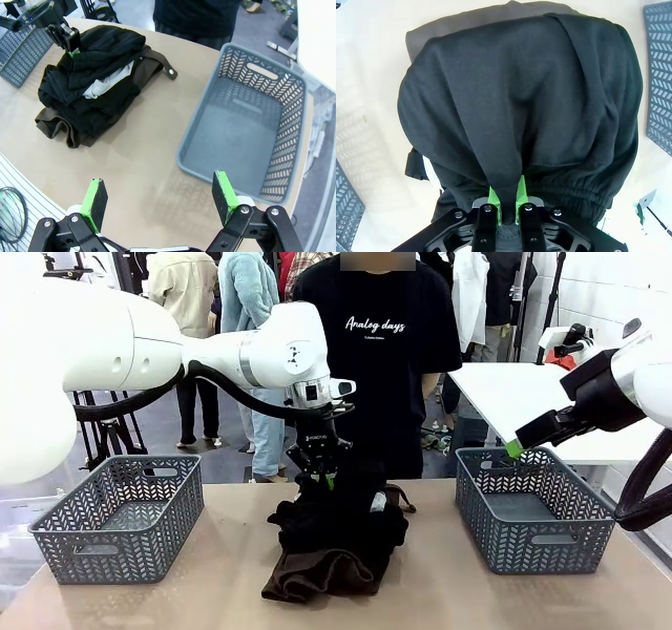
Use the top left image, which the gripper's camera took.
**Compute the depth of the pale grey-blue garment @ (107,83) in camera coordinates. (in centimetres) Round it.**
37 centimetres.

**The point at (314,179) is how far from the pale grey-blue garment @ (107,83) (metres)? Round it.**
roughly 1.66 metres

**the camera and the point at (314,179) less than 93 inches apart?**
yes

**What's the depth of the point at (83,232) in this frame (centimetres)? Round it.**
I'd estimate 8 centimetres.

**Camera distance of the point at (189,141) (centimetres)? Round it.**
About 40 centimetres.

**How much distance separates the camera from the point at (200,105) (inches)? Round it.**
Maybe 14 inches.

